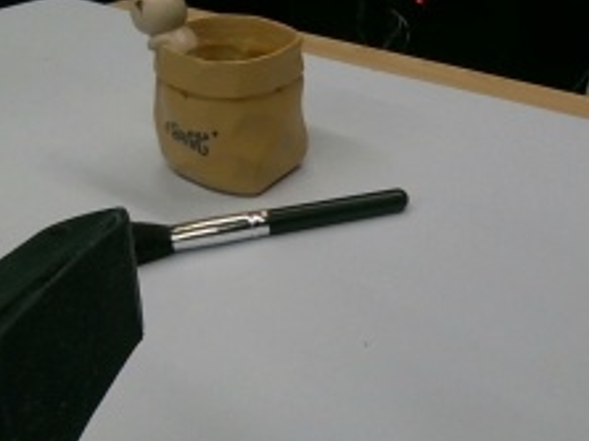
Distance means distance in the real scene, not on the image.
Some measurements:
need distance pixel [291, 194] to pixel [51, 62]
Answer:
About 0.290 m.
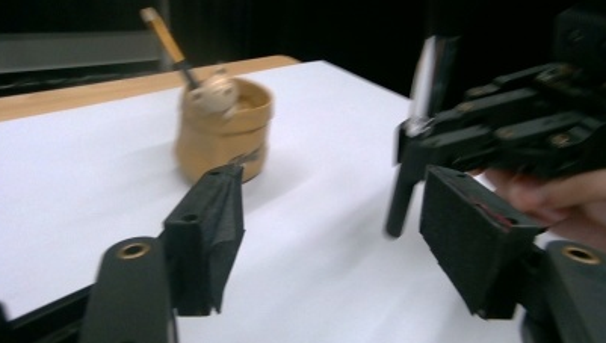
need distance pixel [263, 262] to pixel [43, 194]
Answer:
About 0.182 m.
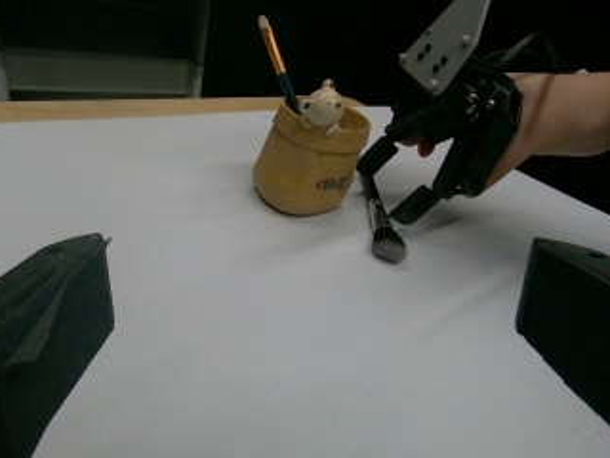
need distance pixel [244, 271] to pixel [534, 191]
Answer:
About 0.437 m.
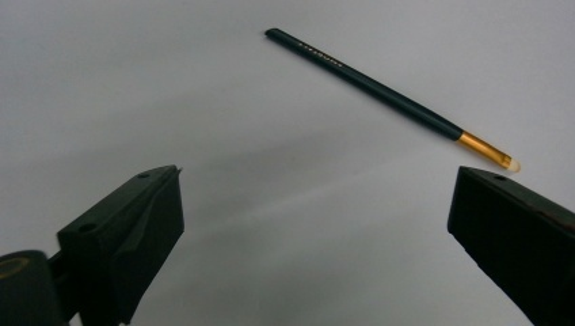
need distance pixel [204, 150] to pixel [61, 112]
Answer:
About 0.059 m.
